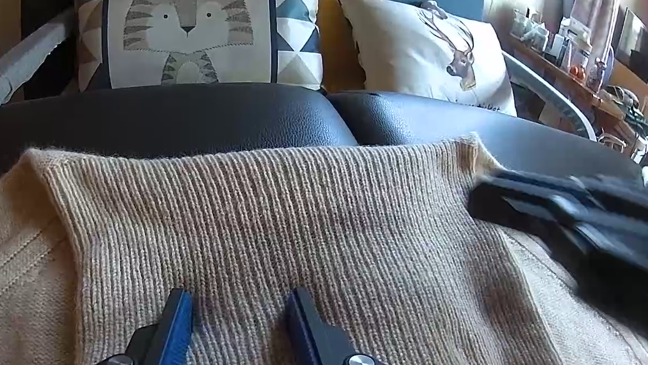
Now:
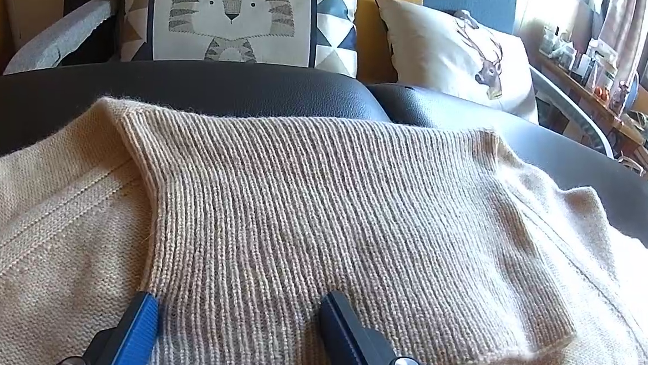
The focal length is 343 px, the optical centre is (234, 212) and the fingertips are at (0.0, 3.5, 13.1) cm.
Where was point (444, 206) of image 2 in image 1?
[411, 245]
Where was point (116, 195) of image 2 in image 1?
[44, 261]
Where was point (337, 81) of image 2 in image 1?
[294, 94]
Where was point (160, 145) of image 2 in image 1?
[86, 201]
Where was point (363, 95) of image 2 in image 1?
[324, 107]
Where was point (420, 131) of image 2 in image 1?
[383, 151]
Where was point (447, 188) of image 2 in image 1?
[415, 220]
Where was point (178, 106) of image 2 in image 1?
[107, 151]
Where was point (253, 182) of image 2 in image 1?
[184, 242]
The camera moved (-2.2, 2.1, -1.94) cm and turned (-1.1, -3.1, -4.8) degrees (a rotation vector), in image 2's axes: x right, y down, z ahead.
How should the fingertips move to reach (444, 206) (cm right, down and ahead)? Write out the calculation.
In image 1: (411, 245)
Lens distortion: too large to triangulate
Depth by eye ≈ 15.3 cm
Right of the camera ≈ 10.9 cm
Down from the camera ≈ -0.3 cm
Offset = (right, down, depth) − fingertips = (10.9, -0.3, 15.3) − (0.0, 3.5, 13.1) = (10.9, -3.8, 2.2) cm
Would the fingertips close on that exact spot? no
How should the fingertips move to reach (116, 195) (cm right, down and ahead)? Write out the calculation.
In image 1: (44, 261)
Lens distortion: too large to triangulate
Depth by eye ≈ 16.0 cm
Right of the camera ≈ -5.8 cm
Down from the camera ≈ -0.8 cm
Offset = (right, down, depth) − fingertips = (-5.8, -0.8, 16.0) − (0.0, 3.5, 13.1) = (-5.8, -4.3, 2.9) cm
Would the fingertips close on that exact spot? no
